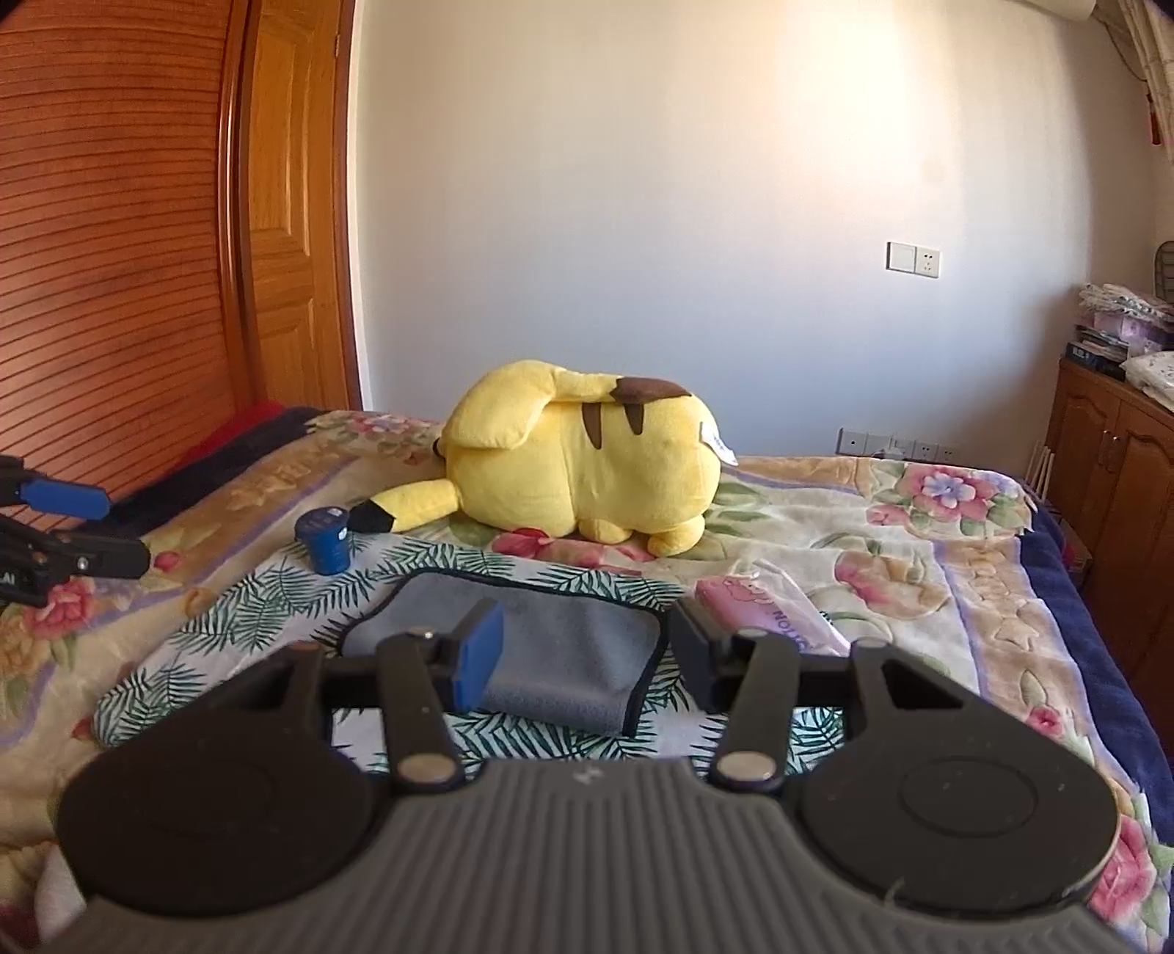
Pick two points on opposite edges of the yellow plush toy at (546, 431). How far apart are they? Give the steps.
Actual size ≈ 21.8 cm
Edge pixels: (539, 528), (552, 365)
Apparent size = √((552 - 539)² + (528 - 365)²) = 164 px
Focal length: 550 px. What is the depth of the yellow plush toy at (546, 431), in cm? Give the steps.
Distance from the camera = focal length · actual size / apparent size = 550 · 21.8 / 164 = 73.1 cm
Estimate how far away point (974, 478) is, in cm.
79.5
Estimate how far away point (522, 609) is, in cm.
54.4
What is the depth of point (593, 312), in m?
1.646
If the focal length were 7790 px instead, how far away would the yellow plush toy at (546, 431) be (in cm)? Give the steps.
Distance from the camera = focal length · actual size / apparent size = 7790 · 21.8 / 164 = 1035.5 cm
